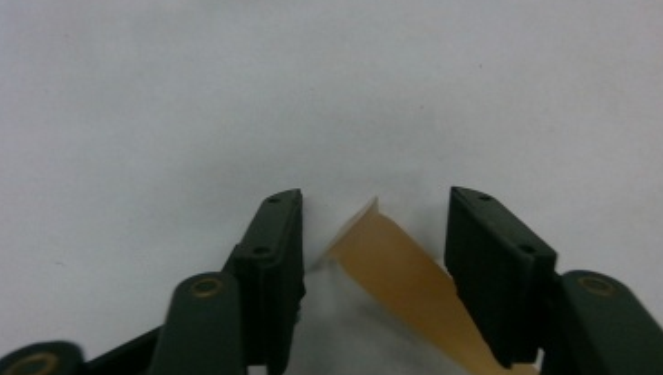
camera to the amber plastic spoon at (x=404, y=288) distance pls 3.8 in
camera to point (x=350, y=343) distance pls 4.4 in
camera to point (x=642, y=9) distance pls 4.8 in
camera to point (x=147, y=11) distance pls 4.5 in
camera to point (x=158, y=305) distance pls 4.3 in
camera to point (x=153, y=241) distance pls 4.3 in
